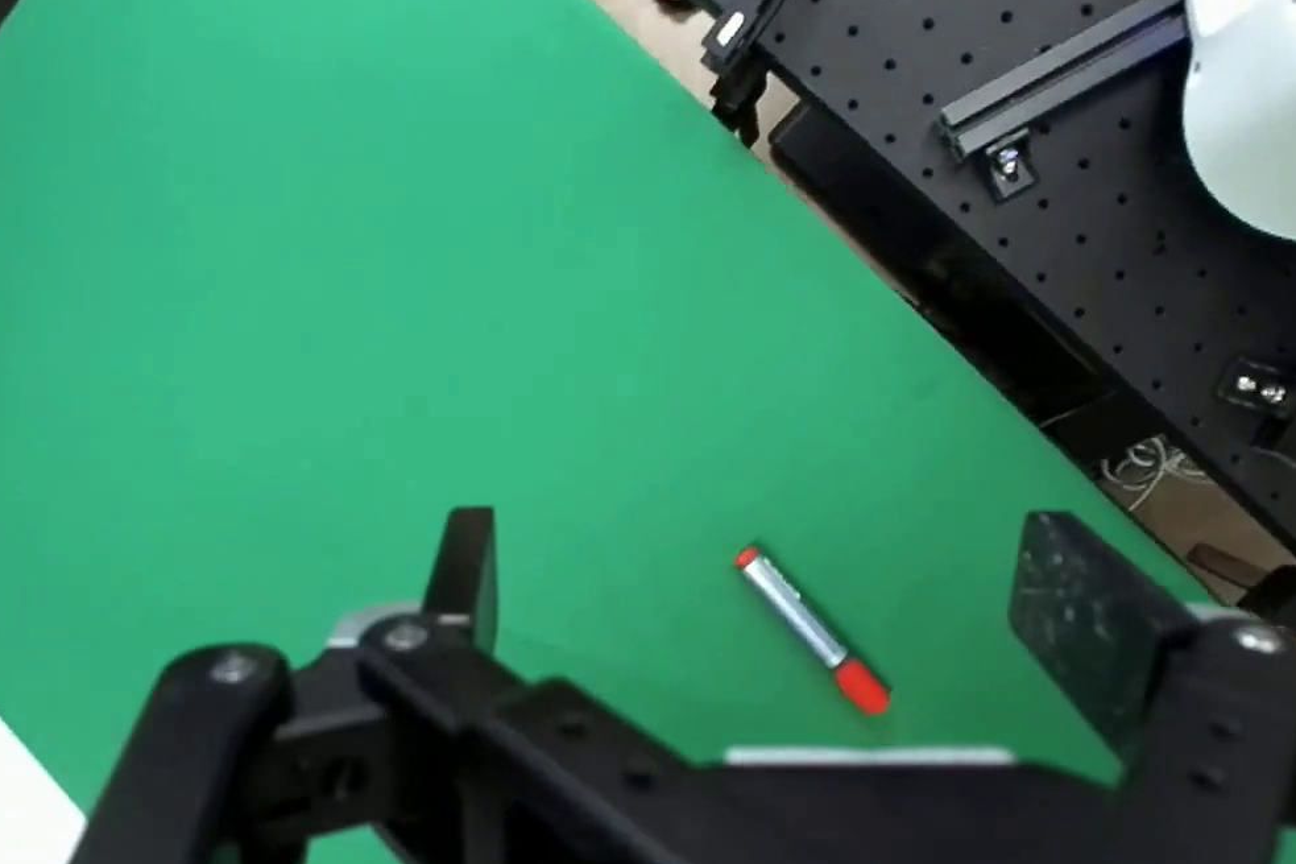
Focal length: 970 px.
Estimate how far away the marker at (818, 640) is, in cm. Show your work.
Physical span: about 13.0 cm
Edges: (739, 553), (882, 710)
Span in the image = sqrt((882 - 739)^2 + (710 - 553)^2) = 212 px
Distance = focal length * physical span / span in the image = 970 * 13.0 / 212 = 59.5 cm
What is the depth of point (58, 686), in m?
0.75
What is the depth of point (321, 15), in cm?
65.2
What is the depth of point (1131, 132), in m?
0.55
